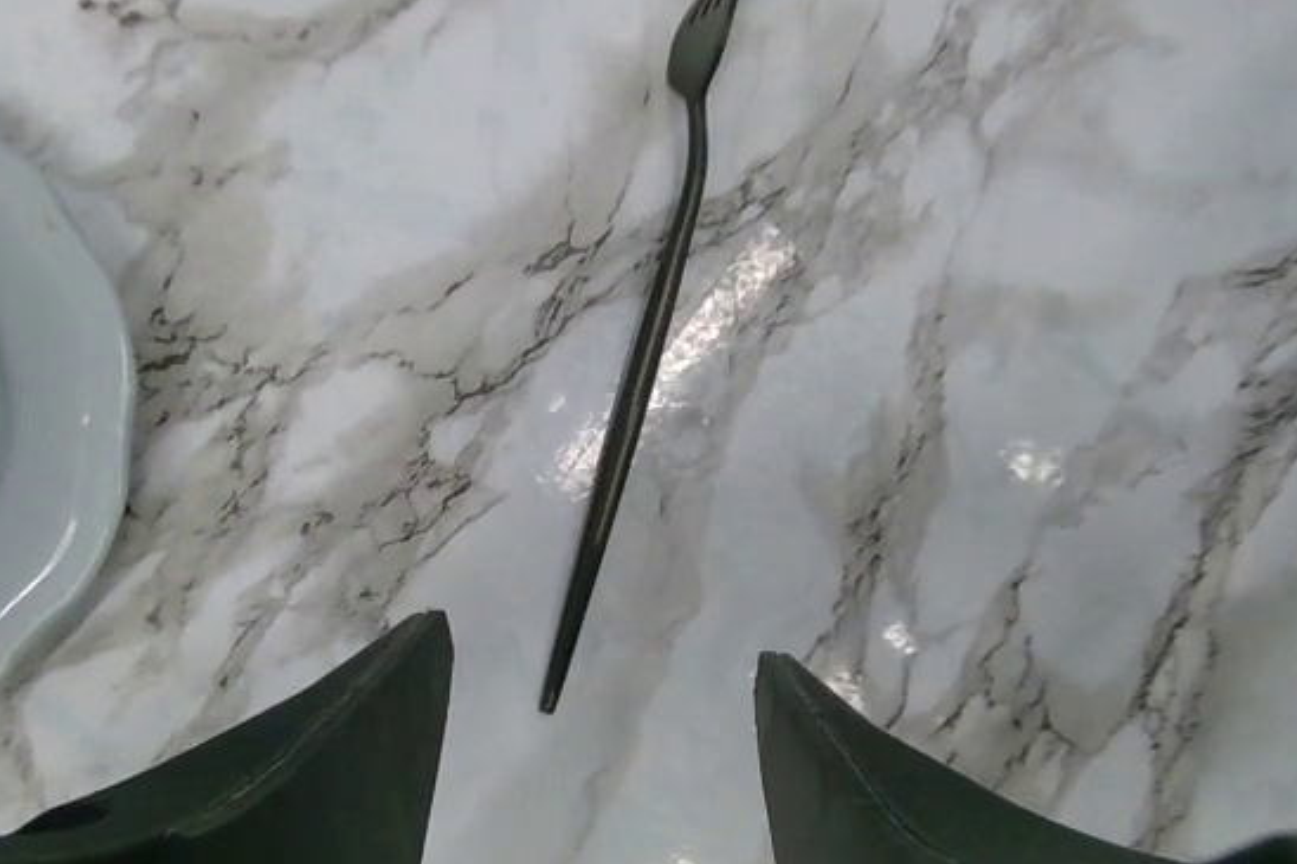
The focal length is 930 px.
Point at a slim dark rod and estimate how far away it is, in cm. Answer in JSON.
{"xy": [628, 415], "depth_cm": 23.5}
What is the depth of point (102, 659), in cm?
21.9
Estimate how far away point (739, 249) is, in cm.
24.2
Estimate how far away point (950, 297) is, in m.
0.251
